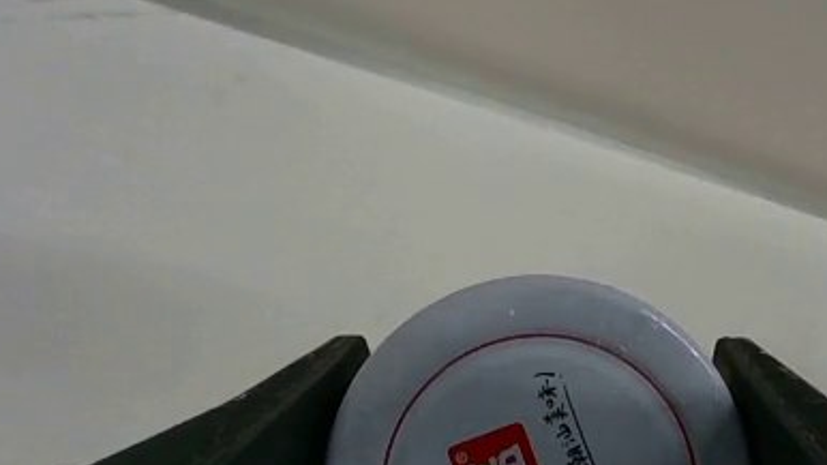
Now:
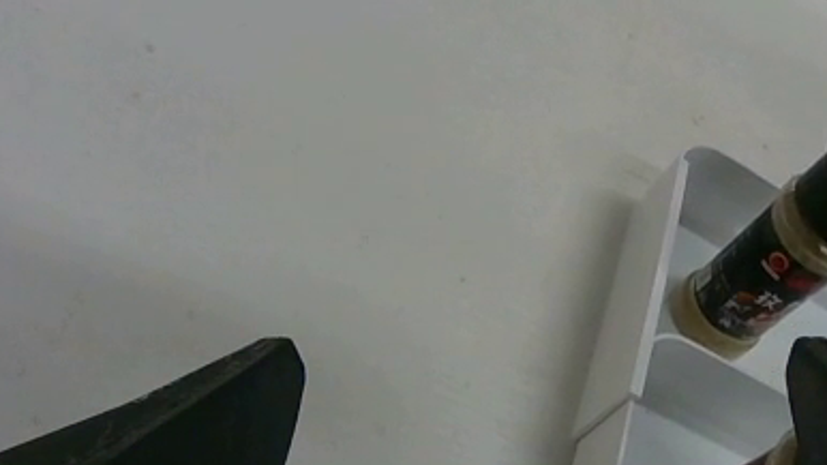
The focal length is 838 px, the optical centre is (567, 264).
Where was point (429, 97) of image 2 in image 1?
[118, 399]
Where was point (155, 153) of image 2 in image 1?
out of view
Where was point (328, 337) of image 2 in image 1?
out of view
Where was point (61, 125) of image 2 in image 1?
out of view
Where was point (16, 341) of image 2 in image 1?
out of view
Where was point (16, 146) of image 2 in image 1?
out of view
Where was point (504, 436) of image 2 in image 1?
out of view
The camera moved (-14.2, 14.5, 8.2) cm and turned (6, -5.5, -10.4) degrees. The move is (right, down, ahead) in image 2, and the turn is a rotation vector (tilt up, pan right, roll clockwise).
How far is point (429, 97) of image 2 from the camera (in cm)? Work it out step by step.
In image 1: (118, 399)
Lens distortion: small
Corrected for the turn = (118, 399) rotated by (-6, 5.5, 10.4) degrees = (186, 407)
Parallax in y = 407 - 97 = 310 px
Pixels from centre = 407 - 264 = 143 px
Depth = (focal length · move down - pixels from centre · move ahead) / parallax = (838 · 14.5 - 143 · 8.2) / 310 = (12151 - 1172.6) / 310 = 10978.4 / 310 = 35.4 cm
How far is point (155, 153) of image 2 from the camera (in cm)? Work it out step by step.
In image 1: out of view, so can't triangulate
Estimated depth ≈ 27.8 cm
